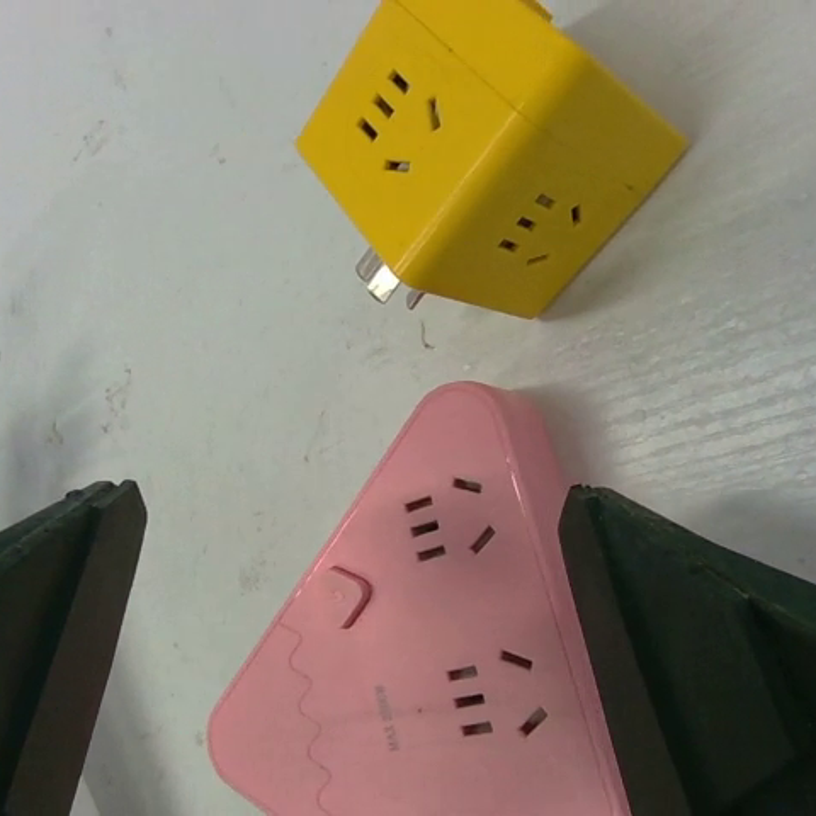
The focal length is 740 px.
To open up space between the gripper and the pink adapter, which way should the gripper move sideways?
Left.

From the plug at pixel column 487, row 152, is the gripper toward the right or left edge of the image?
Left.

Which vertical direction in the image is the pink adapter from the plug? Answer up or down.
Down.

